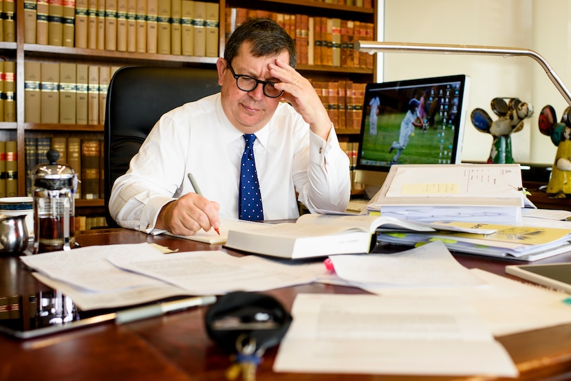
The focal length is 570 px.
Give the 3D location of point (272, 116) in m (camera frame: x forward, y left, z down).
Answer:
(1.96, 0.04, -0.25)

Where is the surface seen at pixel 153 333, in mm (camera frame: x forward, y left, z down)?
(584, 135, 146)

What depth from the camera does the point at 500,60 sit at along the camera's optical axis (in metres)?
3.30

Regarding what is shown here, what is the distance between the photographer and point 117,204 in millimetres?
1606

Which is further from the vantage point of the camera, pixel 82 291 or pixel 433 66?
pixel 433 66

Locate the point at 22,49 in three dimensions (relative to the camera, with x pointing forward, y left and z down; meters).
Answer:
(2.88, 1.32, -0.71)

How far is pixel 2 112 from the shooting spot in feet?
9.48

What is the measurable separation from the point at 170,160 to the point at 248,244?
91 cm

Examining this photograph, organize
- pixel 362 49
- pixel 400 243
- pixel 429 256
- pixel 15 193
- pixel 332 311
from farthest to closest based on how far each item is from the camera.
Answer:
1. pixel 15 193
2. pixel 362 49
3. pixel 400 243
4. pixel 429 256
5. pixel 332 311

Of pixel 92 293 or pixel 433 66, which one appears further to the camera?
pixel 433 66

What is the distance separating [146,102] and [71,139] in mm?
1222

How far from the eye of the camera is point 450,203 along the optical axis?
1.22 meters

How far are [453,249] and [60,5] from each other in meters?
2.60

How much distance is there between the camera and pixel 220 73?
1.94 meters

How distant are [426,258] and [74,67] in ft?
8.49

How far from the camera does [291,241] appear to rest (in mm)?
919

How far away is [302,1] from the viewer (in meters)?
3.55

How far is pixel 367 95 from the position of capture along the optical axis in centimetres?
231

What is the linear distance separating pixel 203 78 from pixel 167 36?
3.95 ft

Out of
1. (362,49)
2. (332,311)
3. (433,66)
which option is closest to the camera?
(332,311)

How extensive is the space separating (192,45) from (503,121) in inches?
68.8

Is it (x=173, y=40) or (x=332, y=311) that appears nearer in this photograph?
(x=332, y=311)

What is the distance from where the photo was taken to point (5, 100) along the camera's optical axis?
114 inches
